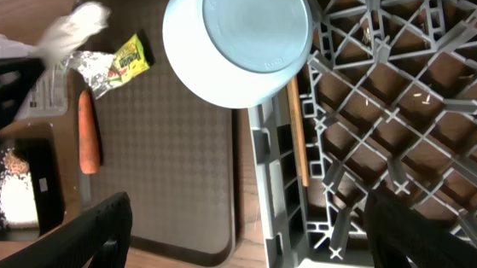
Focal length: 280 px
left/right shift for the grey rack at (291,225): 4.4 cm right
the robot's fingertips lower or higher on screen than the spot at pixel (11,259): higher
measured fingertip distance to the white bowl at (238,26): 13.1 cm
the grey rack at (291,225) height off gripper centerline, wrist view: 15.4 cm down
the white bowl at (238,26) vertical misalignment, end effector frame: 4.7 cm up
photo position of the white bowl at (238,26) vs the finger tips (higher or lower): higher
